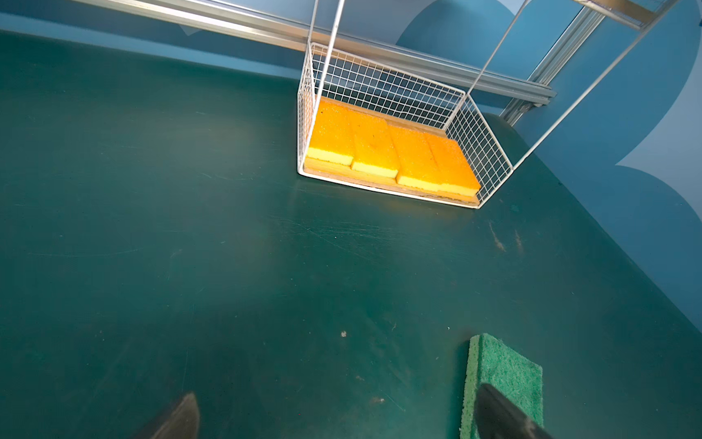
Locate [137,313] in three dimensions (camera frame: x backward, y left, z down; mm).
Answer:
(-202, 166, 68)

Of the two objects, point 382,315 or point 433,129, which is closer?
point 382,315

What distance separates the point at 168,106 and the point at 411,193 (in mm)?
332

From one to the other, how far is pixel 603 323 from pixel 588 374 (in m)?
0.103

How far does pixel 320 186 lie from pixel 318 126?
8.4 cm

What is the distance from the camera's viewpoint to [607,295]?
44.5 cm

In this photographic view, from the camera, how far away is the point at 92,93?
0.303 m

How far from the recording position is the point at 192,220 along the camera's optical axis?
0.858ft

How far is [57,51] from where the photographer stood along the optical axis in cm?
32.0

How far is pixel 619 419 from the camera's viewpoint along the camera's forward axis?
317 millimetres

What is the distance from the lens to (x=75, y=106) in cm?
28.6

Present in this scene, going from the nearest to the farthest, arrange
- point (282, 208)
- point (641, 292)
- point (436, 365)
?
point (436, 365) < point (282, 208) < point (641, 292)

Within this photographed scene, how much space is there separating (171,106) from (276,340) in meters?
0.300

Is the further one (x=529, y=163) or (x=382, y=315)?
(x=529, y=163)

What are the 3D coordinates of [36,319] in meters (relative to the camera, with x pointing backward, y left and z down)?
(-0.177, 0.221, 0.065)

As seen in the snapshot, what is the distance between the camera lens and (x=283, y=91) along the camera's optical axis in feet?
1.444

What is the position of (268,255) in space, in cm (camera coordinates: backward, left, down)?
(-27.0, 8.4, 3.4)

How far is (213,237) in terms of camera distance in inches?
10.20

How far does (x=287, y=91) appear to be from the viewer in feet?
1.453

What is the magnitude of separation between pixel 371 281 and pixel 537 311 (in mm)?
235

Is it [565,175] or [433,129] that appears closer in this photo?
[433,129]

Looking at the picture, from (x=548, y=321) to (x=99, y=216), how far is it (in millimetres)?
510

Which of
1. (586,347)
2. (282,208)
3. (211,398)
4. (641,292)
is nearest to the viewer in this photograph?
(211,398)
